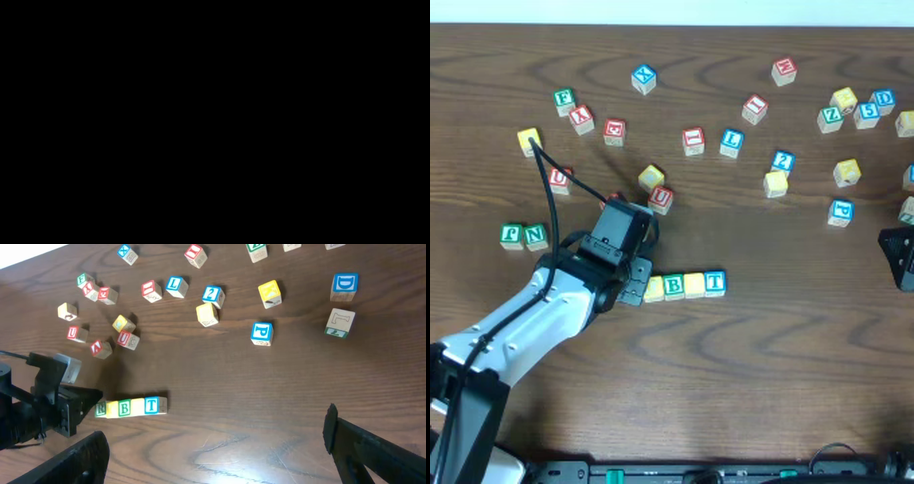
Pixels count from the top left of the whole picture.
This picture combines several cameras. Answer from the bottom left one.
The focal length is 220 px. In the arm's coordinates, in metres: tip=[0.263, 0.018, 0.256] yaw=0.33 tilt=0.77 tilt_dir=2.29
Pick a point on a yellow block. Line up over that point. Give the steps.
Yellow block: at (138, 406)
Going straight down, the gripper lands at: (269, 429)
Error right in the image ≈ -0.226 m
Error up in the image ≈ 0.037 m
Image right, in the arm's axes = (cos(yaw), sin(yaw)) = (cos(0.33), sin(0.33)) = (0.946, 0.324)
Image up, in the arm's axes = (-sin(yaw), cos(yaw)) = (-0.324, 0.946)
Move = error right × image right + error up × image up = -0.226 × (0.946, 0.324) + 0.037 × (-0.324, 0.946) = (-0.226, -0.038) m
Target = tip + move = (0.263, 0.018) + (-0.226, -0.038) = (0.037, -0.020) m
Distance to move = √((-0.226)² + (-0.038)²) = 0.229 m
Lined up before moving (within 0.02 m)? 0.229 ≥ 0.02, so no
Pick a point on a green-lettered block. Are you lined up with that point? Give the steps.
Green-lettered block: at (101, 408)
Going straight down, the gripper lands at: (269, 429)
Error right in the image ≈ -0.317 m
Error up in the image ≈ 0.034 m
Image right, in the arm's axes = (cos(yaw), sin(yaw)) = (cos(0.33), sin(0.33)) = (0.946, 0.324)
Image up, in the arm's axes = (-sin(yaw), cos(yaw)) = (-0.324, 0.946)
Move = error right × image right + error up × image up = -0.317 × (0.946, 0.324) + 0.034 × (-0.324, 0.946) = (-0.311, -0.071) m
Target = tip + move = (0.263, 0.018) + (-0.311, -0.071) = (-0.048, -0.053) m
Distance to move = √((-0.311)² + (-0.071)²) = 0.319 m
Lined up (within 0.02 m)? 0.319 ≥ 0.02, so no
